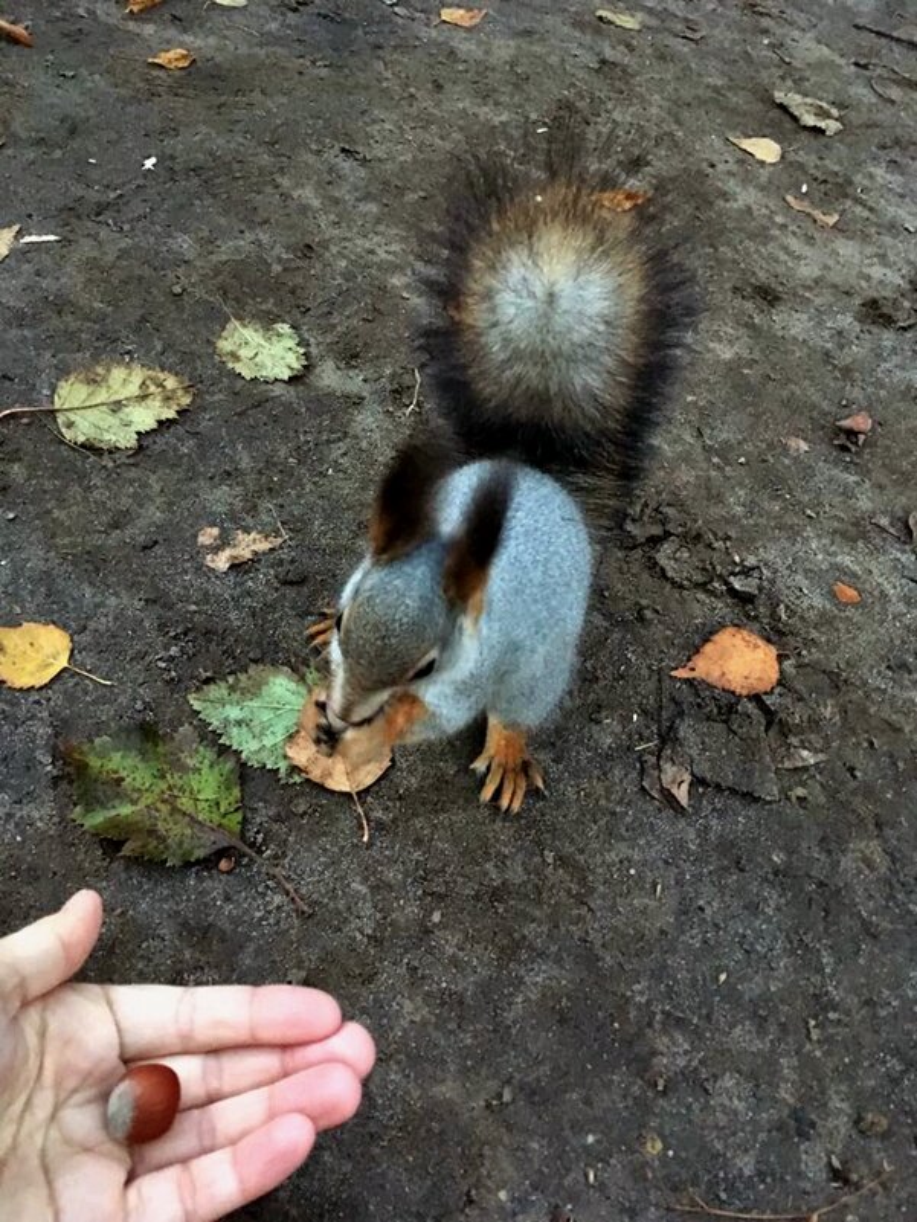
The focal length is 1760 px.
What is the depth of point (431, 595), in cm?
53.8
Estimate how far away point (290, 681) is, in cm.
64.2
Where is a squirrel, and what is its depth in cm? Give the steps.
Position in the image: (507, 458)
Edges: (421, 739), (574, 116)
Span in pixels = sqrt((574 - 421)^2 + (739 - 116)^2) = 642 px
Physical span ≈ 22.0 cm
Distance from the camera = focal length * physical span / span in pixels = 1760 * 22.0 / 642 = 60.3 cm
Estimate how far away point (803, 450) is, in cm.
77.1
